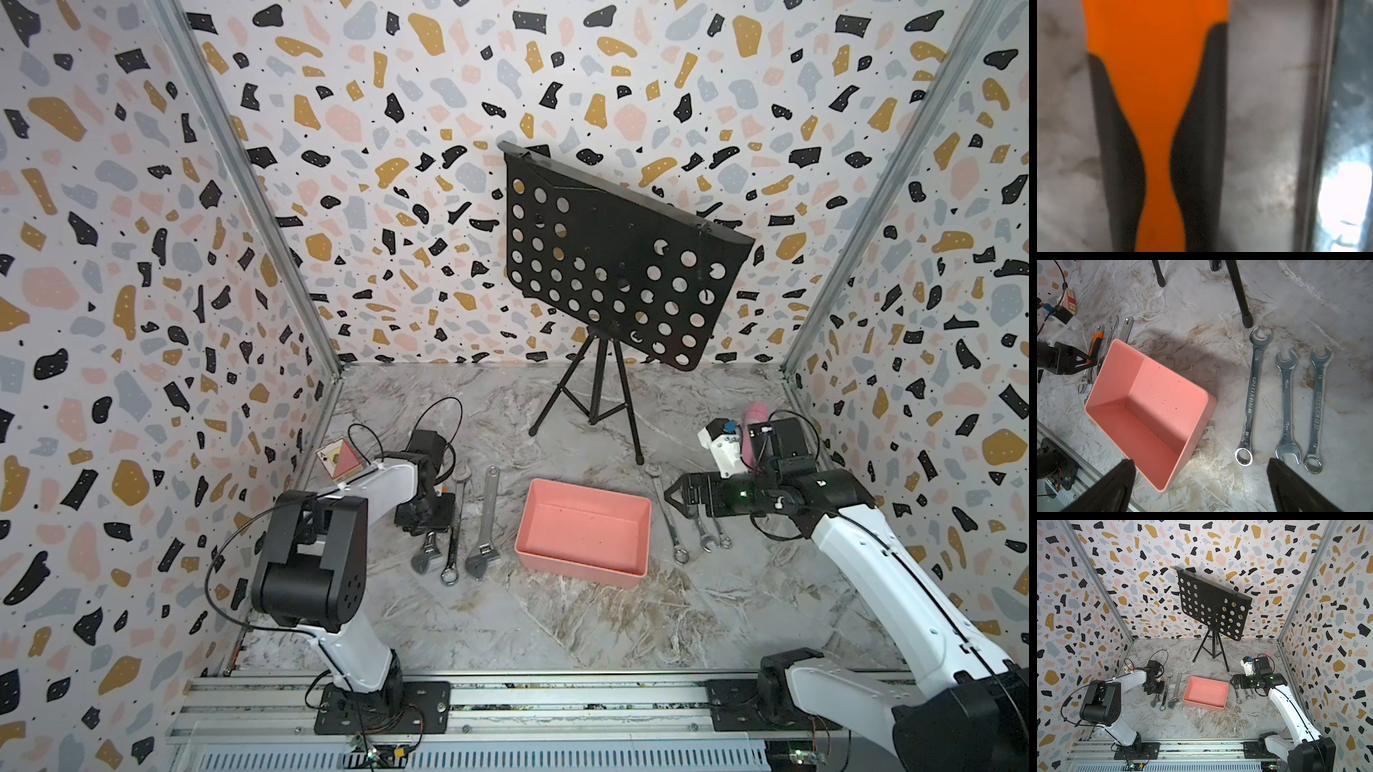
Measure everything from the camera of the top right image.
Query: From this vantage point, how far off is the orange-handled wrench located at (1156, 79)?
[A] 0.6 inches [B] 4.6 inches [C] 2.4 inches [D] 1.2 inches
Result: [C]
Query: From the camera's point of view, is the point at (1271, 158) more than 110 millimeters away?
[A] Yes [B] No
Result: [B]
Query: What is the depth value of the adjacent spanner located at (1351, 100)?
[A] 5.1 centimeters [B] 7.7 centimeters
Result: [B]
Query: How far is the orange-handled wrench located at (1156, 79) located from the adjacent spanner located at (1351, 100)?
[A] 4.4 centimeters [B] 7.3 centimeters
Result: [A]
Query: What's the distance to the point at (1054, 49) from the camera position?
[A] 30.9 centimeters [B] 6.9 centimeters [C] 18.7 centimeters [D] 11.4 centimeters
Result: [B]
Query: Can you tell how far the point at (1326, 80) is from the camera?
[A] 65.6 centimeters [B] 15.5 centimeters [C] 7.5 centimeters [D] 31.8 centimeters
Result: [C]
